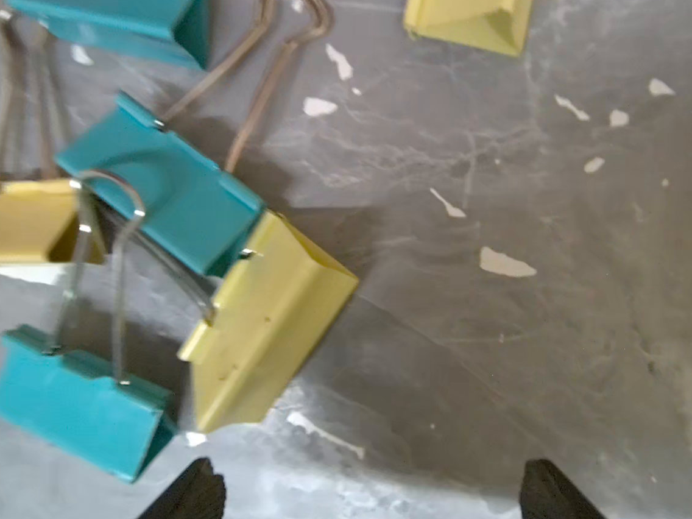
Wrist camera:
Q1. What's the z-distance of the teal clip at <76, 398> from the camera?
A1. 0.127 meters

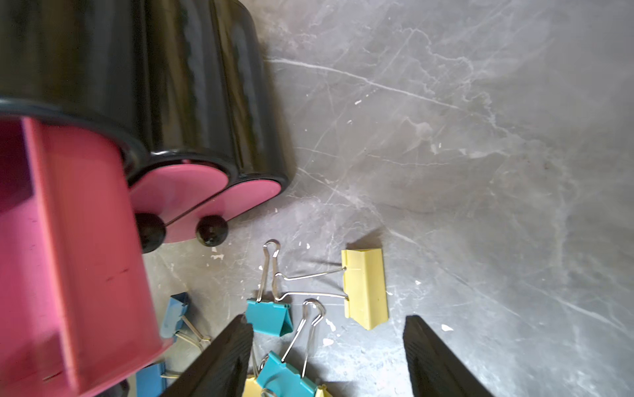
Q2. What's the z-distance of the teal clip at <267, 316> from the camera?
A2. 0.211 meters

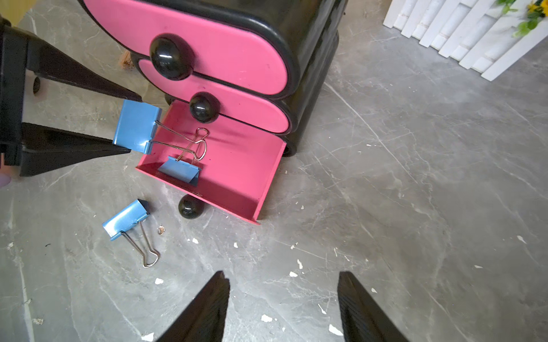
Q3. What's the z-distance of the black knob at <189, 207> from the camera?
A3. 0.236 meters

